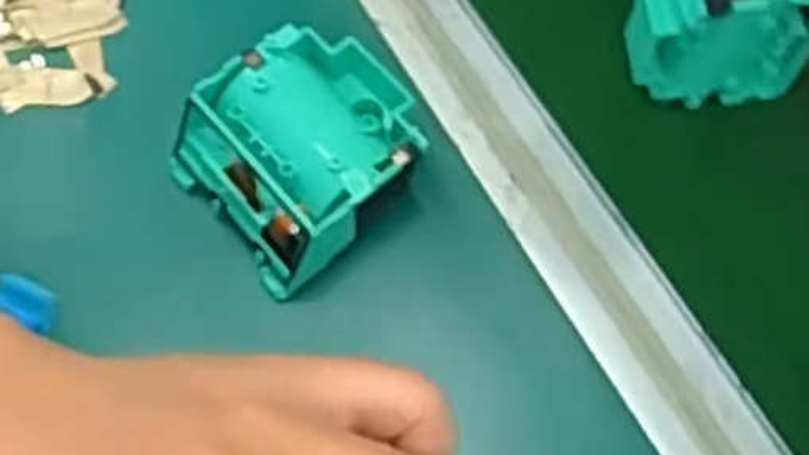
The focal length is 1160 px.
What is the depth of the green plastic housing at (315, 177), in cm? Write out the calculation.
Endpoints: (222, 216), (385, 65)
Actual size ≈ 8.3 cm
Size in pixels = sqrt((385 - 222)^2 + (216 - 65)^2) = 222 px
Distance = focal length * actual size / size in pixels = 1160 * 8.3 / 222 = 43.4 cm
